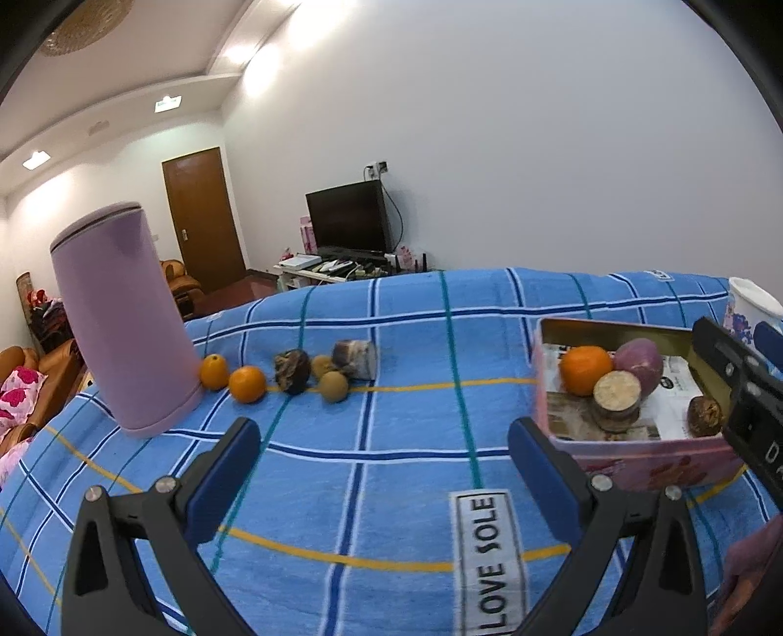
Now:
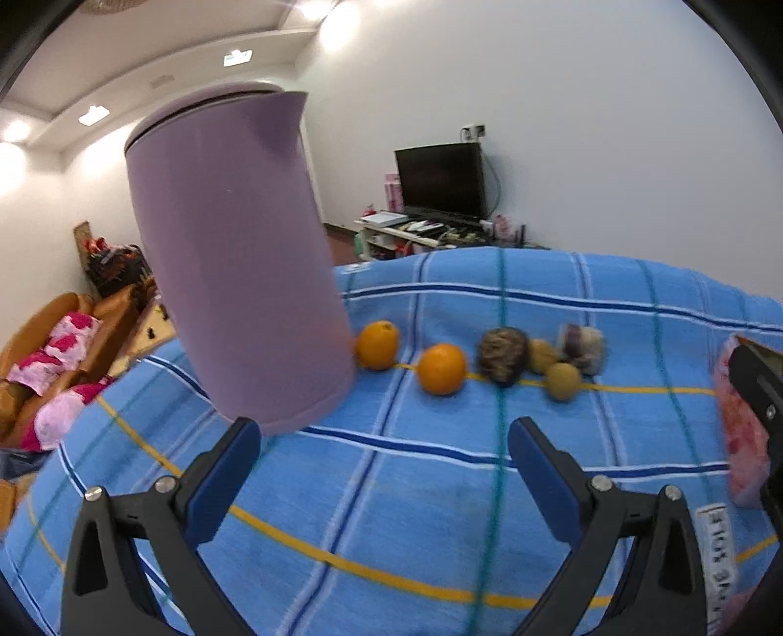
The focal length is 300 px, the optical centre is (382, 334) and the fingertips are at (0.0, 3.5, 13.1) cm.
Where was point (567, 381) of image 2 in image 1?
[329, 385]
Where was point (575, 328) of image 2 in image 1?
[345, 342]
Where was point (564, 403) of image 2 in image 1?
[336, 403]
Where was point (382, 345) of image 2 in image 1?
[214, 371]
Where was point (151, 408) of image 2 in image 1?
[81, 426]
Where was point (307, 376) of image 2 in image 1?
[162, 394]
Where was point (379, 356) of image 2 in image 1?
[212, 379]
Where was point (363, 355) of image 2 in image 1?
[203, 380]
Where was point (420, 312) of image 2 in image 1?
[245, 345]
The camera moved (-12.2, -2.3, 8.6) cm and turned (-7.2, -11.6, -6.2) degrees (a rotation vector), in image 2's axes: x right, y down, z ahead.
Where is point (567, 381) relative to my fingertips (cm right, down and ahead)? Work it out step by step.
In image 1: (329, 385)
Lens distortion: too large to triangulate
Depth by eye ≈ 17.7 cm
Right of the camera ≈ 12.7 cm
Down from the camera ≈ 3.2 cm
From the fingertips = (right, down, depth) - fingertips = (12.7, 3.2, 17.7) - (0.0, 3.5, 13.1) = (12.7, -0.3, 4.6) cm
Between the fingers? no
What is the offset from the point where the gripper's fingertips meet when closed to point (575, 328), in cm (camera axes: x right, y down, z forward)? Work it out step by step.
In image 1: (345, 342)
Lens distortion: too large to triangulate
Depth by eye ≈ 19.2 cm
Right of the camera ≈ 14.5 cm
Down from the camera ≈ -0.5 cm
From the fingertips = (right, down, depth) - fingertips = (14.5, -0.5, 19.2) - (0.0, 3.5, 13.1) = (14.5, -4.0, 6.1) cm
Between the fingers? no
